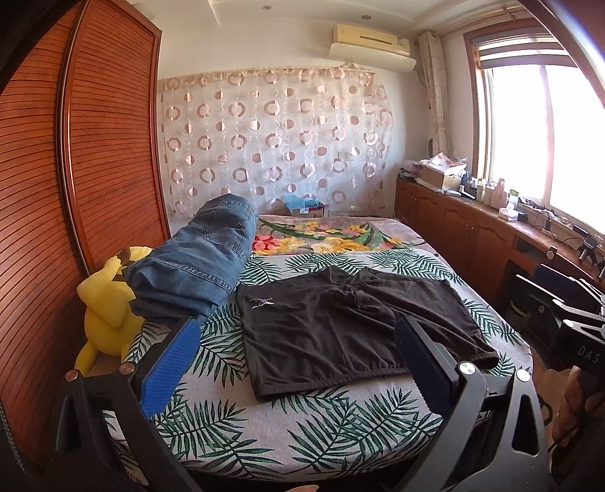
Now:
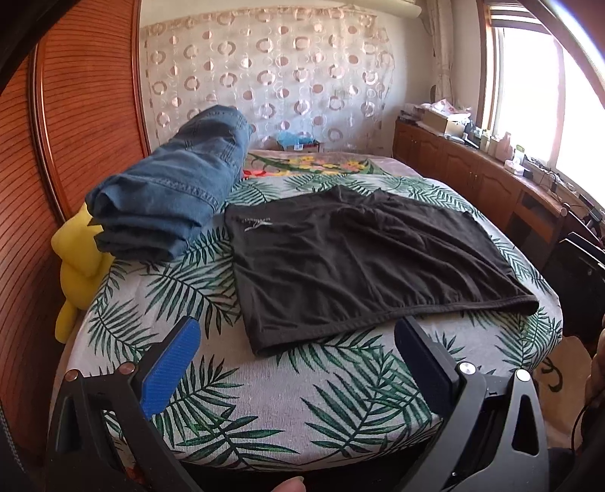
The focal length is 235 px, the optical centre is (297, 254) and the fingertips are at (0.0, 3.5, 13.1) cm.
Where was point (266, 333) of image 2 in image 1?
[265, 386]
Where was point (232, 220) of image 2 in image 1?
[242, 298]
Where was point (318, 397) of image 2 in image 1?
[299, 429]
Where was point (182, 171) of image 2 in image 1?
[203, 262]
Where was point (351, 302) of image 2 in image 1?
[328, 367]
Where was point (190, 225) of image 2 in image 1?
[210, 305]
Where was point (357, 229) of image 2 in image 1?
[340, 309]
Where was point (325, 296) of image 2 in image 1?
[309, 363]
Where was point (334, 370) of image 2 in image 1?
[312, 413]
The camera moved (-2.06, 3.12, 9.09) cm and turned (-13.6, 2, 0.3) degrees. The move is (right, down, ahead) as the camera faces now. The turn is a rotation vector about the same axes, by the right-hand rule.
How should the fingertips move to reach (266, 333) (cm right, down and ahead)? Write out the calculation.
In image 1: (265, 386)
Lens distortion: too large to triangulate
Estimated depth ~ 18.5 cm
Right of the camera ~ -2.5 cm
Down from the camera ~ 6.5 cm
From the fingertips = (right, down, depth) - fingertips = (-2.5, 6.5, 18.5) - (0.0, 3.5, 13.1) = (-2.5, 3.0, 5.4) cm
Between the fingers? no
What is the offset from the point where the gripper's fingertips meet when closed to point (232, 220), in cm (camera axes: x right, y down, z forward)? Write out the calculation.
In image 1: (242, 298)
Lens distortion: too large to triangulate
Estimated depth ~ 32.3 cm
Right of the camera ~ -9.2 cm
Down from the camera ~ -4.9 cm
From the fingertips = (right, down, depth) - fingertips = (-9.2, -4.9, 32.3) - (0.0, 3.5, 13.1) = (-9.2, -8.4, 19.2) cm
Between the fingers? no
